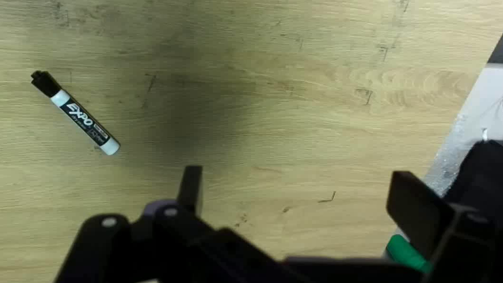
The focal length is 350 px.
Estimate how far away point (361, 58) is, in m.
0.457
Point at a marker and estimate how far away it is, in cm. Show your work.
Pixel: (43, 81)
Edge pixels: (34, 72), (116, 151)
Apparent size = sqrt((116 - 34)^2 + (151 - 72)^2) = 114 px
Physical size ≈ 12.5 cm
Distance from the camera = focal length * physical size / apparent size = 350 * 12.5 / 114 = 38.4 cm
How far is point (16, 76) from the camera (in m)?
0.369
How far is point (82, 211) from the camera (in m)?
0.480
